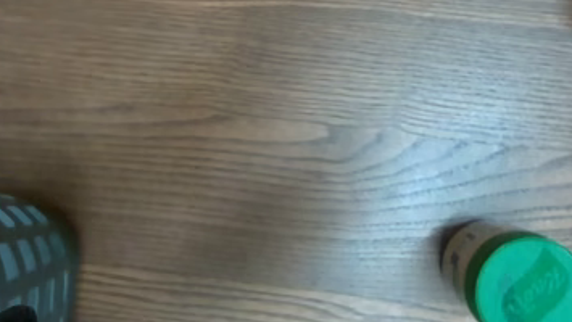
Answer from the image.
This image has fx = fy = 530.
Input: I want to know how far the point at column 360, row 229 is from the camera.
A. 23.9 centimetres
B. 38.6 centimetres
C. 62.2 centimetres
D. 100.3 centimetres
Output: B. 38.6 centimetres
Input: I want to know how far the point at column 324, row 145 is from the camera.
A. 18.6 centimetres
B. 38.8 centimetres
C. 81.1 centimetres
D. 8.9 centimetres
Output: B. 38.8 centimetres
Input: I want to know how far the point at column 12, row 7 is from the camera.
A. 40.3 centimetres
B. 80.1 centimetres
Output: A. 40.3 centimetres
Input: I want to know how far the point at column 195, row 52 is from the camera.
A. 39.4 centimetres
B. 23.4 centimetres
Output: A. 39.4 centimetres
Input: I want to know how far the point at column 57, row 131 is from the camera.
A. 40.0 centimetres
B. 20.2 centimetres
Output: A. 40.0 centimetres
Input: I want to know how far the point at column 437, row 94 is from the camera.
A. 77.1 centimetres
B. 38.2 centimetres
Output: B. 38.2 centimetres
